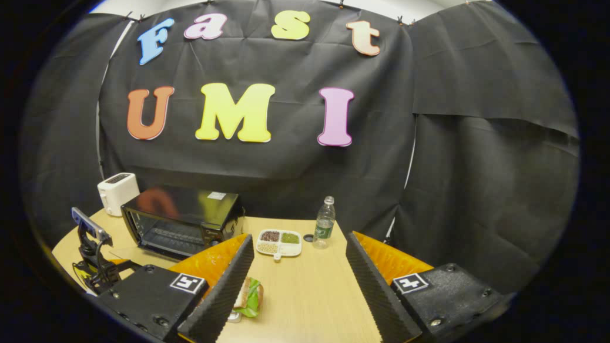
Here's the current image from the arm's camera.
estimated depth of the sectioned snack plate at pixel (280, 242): 63 centimeters.
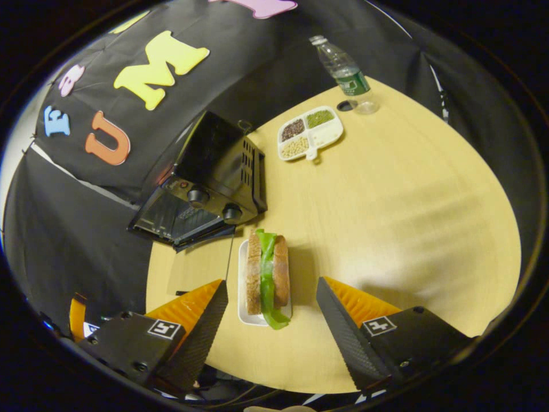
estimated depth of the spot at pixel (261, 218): 37 centimeters.
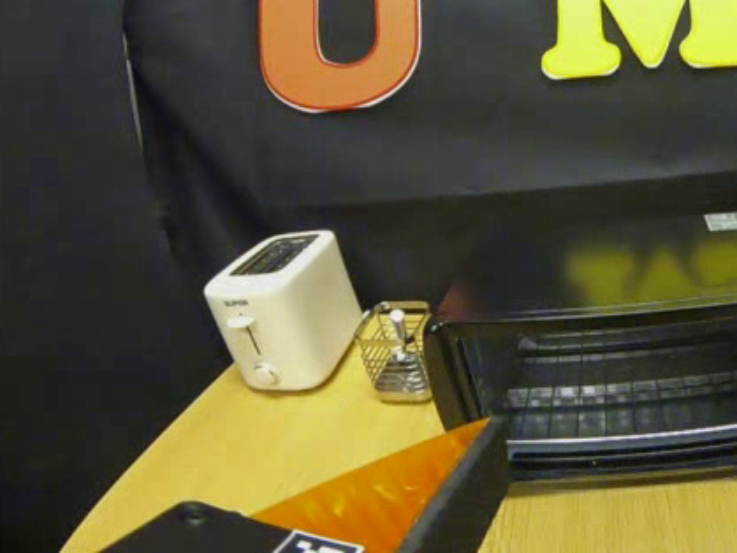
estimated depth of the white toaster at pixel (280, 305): 61 centimeters.
